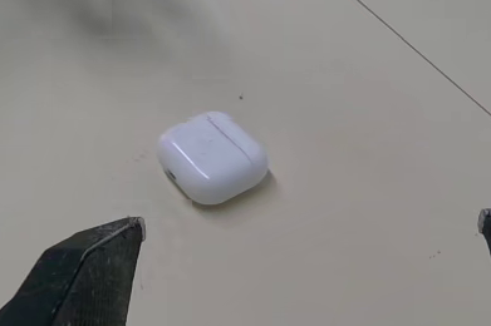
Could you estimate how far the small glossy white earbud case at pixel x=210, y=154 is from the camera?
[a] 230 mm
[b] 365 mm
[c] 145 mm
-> a
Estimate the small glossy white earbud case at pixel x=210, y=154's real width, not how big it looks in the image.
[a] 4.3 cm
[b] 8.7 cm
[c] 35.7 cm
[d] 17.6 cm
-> a
